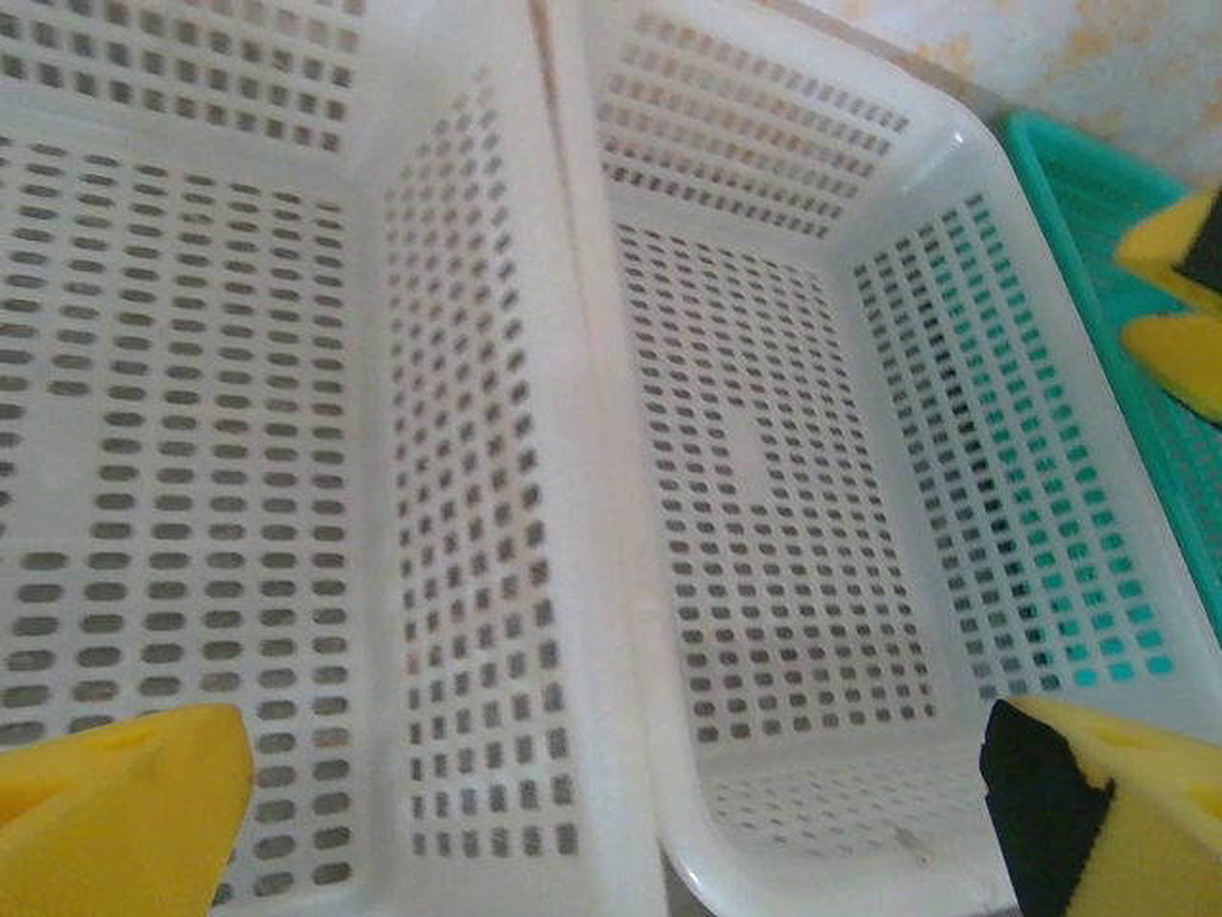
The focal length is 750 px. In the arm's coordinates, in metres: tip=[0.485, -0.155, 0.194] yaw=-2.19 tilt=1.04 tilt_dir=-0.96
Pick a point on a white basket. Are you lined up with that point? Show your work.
White basket: pixel (892, 524)
Going straight down, the gripper lands at: (343, 810)
Error right in the picture ≈ 0.250 m
Error up in the picture ≈ 0.140 m
Picture right, in the arm's axes = (cos(yaw), sin(yaw)) = (cos(-2.19), sin(-2.19)) = (-0.580, -0.814)
Picture up, in the arm's axes = (-sin(yaw), cos(yaw)) = (0.814, -0.580)
Move = error right * picture right + error up * picture up = 0.250 * (-0.580, -0.814) + 0.140 * (0.814, -0.580) = (-0.031, -0.285) m
New position = tip + move = (0.485, -0.155) + (-0.031, -0.285) = (0.454, -0.440) m
Distance to move = sqrt((-0.031)^2 + (-0.285)^2) = 0.287 m
Lined up (within 0.02 m)? 0.287 >= 0.02, so no
